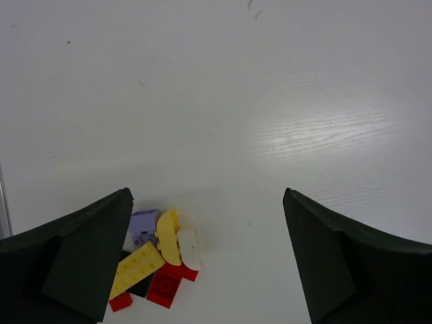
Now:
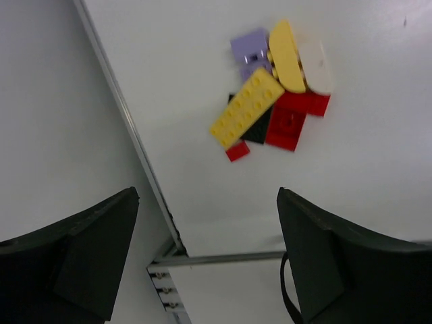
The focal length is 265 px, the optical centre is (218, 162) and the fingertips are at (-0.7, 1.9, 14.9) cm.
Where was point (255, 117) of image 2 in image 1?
[138, 279]
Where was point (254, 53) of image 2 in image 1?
[144, 231]
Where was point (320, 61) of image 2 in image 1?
[192, 246]
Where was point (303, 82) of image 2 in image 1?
[179, 257]
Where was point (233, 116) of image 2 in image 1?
[120, 275]
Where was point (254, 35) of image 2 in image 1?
[148, 215]
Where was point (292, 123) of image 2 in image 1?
[169, 286]
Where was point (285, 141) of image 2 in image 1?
[162, 299]
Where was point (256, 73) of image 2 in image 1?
[144, 247]
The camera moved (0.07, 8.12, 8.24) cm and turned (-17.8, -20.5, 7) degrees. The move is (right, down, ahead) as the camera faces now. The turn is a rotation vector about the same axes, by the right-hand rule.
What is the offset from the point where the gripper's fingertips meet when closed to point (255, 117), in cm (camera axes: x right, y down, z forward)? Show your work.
Match in image 1: (138, 279)
Lens distortion: small
Without the rotation = (138, 279) rotated by (17.8, 20.5, -7) degrees = (246, 190)
Disparity in y = 190 - 117 = 73 px
Pixels from centre = 190 - 162 = 28 px
Depth = (focal length * move down - pixels from centre * move ahead) / disparity = (265 * 8.12 - 28 * 8.24) / 73 = (2151.8 - 230.72) / 73 = 1921.08 / 73 = 26.3 cm
Right of the camera = (x - centre x) * depth / focal length = (255 - 218) * 26.3 / 265 = 3.7 cm
Down from the camera = (y - centre y) * depth / focal length = (117 - 162) * 26.3 / 265 = -4.5 cm
Offset = (right, down, depth) - fingertips = (3.7, -4.5, 26.3) - (-0.7, 1.9, 14.9) = (4.4, -6.4, 11.4) cm
Would the fingertips close on that exact spot? no
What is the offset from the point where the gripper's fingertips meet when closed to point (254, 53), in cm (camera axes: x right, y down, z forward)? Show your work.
Match in image 1: (144, 231)
Lens distortion: small
Without the rotation = (144, 231) rotated by (17.8, 20.5, -7) degrees = (245, 148)
Disparity in y = 148 - 53 = 95 px
Pixels from centre = 148 - 162 = -14 px
Depth = (focal length * move down - pixels from centre * move ahead) / disparity = (265 * 8.12 - (-14) * 8.24) / 95 = (2151.8 - (-115.36)) / 95 = 2267.16 / 95 = 23.9 cm
Right of the camera = (x - centre x) * depth / focal length = (254 - 218) * 23.9 / 265 = 3.2 cm
Down from the camera = (y - centre y) * depth / focal length = (53 - 162) * 23.9 / 265 = -9.8 cm
Offset = (right, down, depth) - fingertips = (3.2, -9.8, 23.9) - (-0.7, 1.9, 14.9) = (3.9, -11.7, 9.0) cm
Would the fingertips close on that exact spot? no
